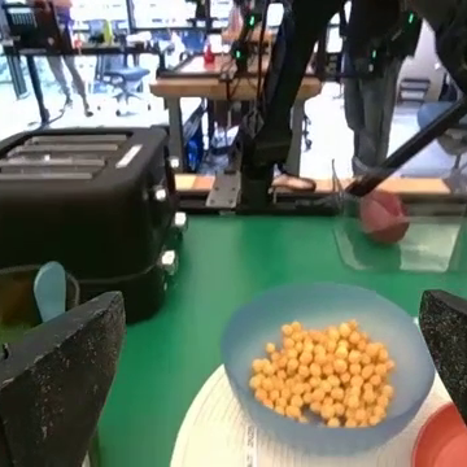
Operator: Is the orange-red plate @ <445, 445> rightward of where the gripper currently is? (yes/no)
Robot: yes
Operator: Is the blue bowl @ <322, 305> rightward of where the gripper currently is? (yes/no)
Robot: yes
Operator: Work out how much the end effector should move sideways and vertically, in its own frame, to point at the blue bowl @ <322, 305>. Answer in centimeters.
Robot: right: 7.8 cm, down: 15.6 cm
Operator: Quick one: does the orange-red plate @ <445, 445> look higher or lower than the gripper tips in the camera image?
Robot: lower
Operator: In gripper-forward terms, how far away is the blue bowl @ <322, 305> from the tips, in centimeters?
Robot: 28.3 cm
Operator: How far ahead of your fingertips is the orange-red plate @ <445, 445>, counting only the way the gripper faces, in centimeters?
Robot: 15.0 cm
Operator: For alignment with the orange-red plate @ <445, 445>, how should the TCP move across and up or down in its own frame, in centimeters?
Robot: right: 15.1 cm, down: 20.4 cm
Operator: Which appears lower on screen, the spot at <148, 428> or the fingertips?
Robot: the spot at <148, 428>
